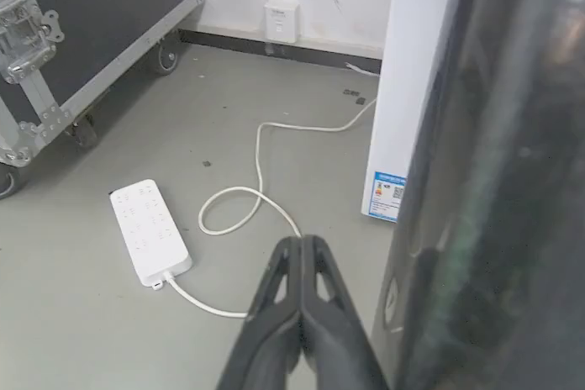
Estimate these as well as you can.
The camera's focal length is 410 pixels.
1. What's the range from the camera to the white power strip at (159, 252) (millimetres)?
729 millimetres
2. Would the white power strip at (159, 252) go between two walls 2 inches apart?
no
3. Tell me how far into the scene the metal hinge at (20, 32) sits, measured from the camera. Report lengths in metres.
0.658 metres
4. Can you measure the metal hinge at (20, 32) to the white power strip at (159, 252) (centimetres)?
42.7 centimetres
